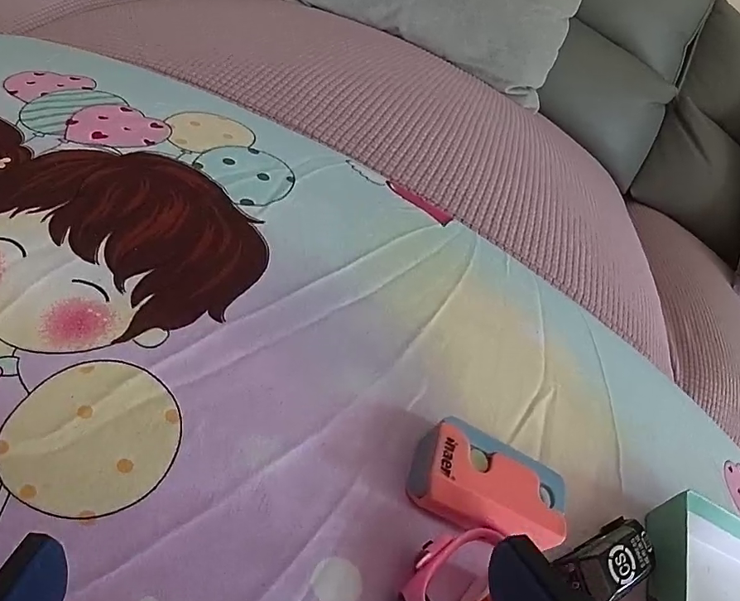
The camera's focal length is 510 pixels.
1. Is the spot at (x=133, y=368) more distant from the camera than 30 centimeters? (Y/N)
N
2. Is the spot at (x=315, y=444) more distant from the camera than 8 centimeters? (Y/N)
Y
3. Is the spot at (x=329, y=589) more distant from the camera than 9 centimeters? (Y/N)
Y
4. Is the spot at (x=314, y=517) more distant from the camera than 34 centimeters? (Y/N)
N
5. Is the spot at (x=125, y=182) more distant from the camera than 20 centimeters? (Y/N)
Y
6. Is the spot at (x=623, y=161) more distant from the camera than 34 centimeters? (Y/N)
Y
